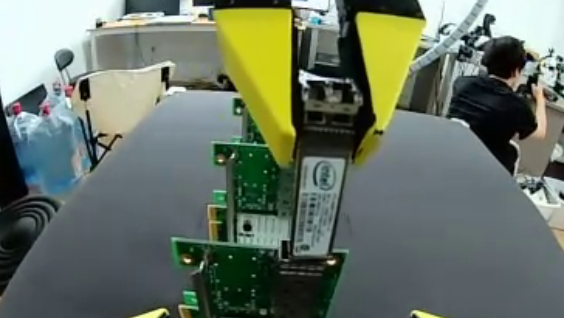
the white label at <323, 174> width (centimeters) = 1.1
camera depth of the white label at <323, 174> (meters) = 0.084
